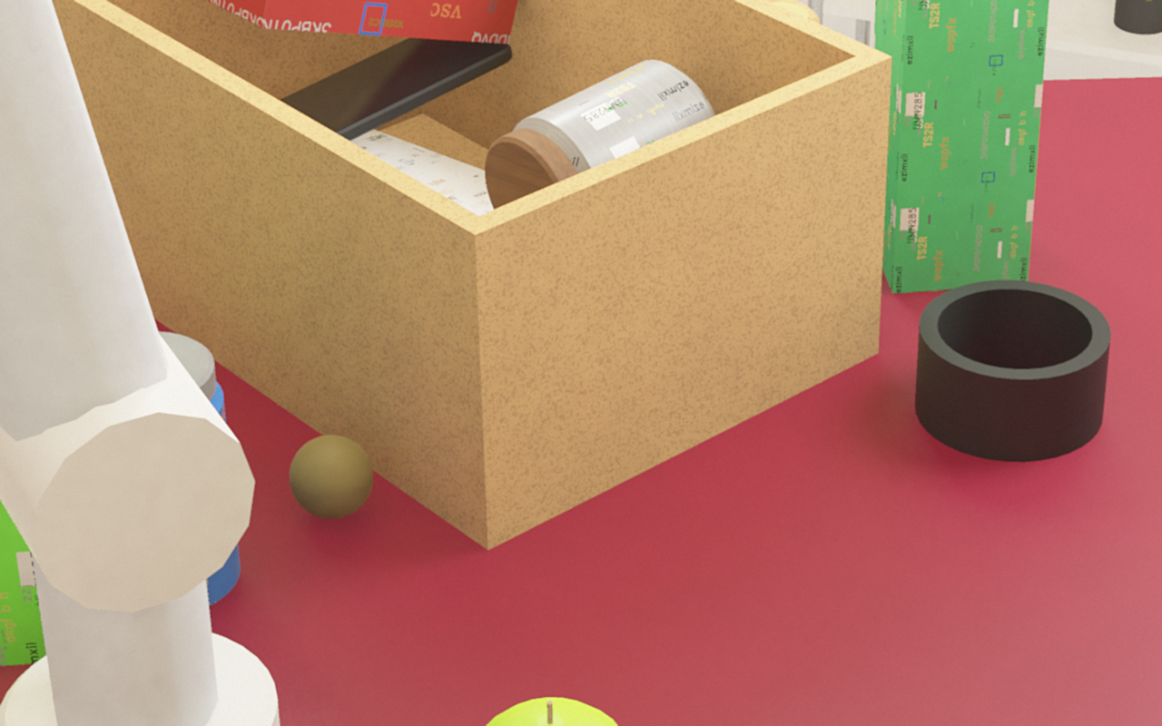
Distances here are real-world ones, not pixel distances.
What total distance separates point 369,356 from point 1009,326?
0.332 metres

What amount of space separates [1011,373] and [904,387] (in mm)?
90

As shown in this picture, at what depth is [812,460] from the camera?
1409mm

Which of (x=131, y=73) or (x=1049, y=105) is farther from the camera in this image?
(x=1049, y=105)

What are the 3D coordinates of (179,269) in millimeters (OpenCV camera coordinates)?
(-208, -48, 1491)

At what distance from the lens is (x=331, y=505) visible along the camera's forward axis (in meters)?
1.354

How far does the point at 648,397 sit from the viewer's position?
4.539ft

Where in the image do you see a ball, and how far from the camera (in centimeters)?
(330, 476), 134.9 centimeters

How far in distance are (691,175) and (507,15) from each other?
0.894 ft

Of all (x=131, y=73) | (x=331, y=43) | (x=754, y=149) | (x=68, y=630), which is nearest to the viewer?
(x=68, y=630)

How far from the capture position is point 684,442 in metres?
1.416

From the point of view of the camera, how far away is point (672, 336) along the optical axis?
1.377 m

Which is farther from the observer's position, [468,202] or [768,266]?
[468,202]

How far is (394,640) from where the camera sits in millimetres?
1294

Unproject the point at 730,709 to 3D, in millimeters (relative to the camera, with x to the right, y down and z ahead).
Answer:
(65, 150, 1248)

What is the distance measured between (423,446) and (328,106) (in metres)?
0.258

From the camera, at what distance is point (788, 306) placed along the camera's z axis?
4.681ft

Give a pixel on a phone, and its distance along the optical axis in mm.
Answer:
(395, 83), 1555 mm

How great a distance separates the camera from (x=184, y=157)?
144.2 centimetres
